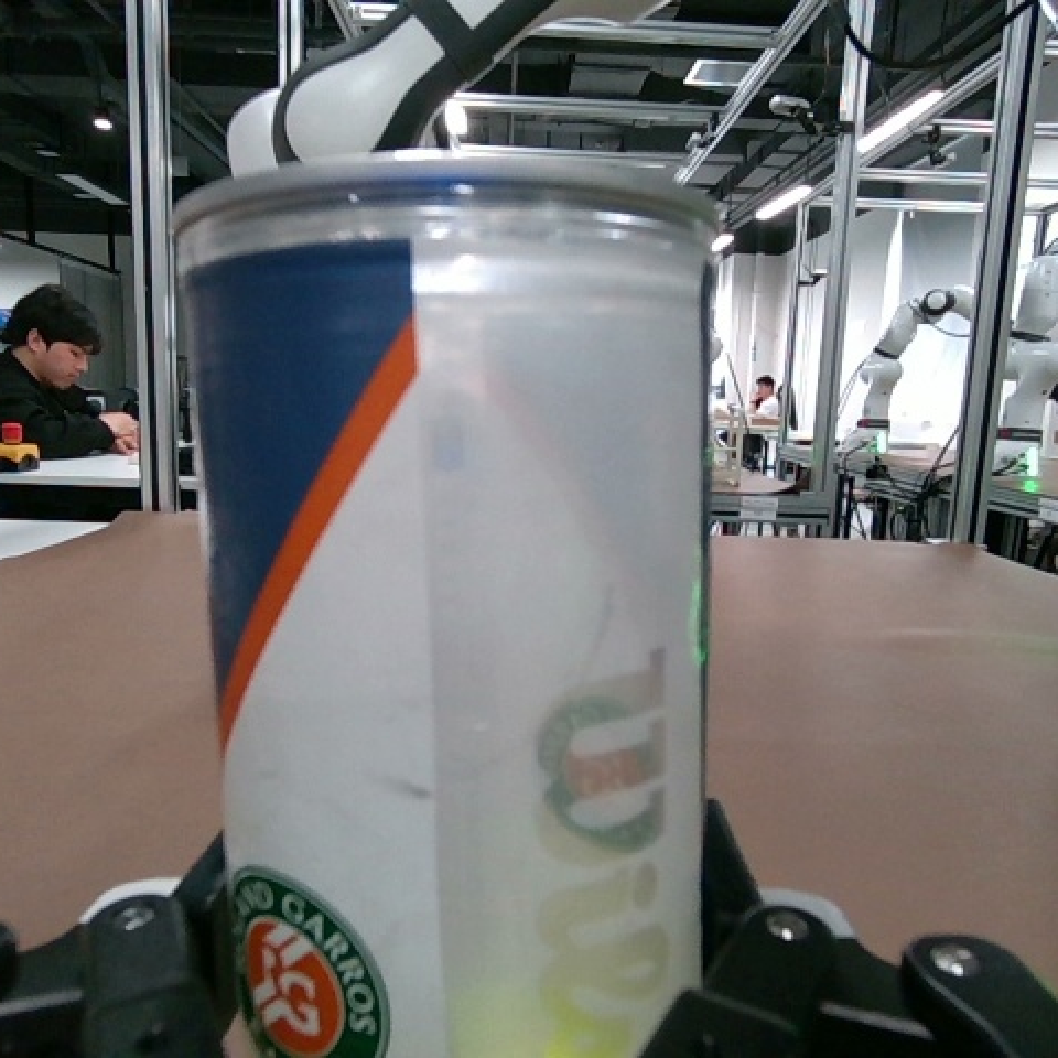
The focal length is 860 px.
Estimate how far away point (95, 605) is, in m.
0.728
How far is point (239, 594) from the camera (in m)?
0.099
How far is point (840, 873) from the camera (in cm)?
35.2
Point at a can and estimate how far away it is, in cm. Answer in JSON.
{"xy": [450, 351], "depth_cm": 8.6}
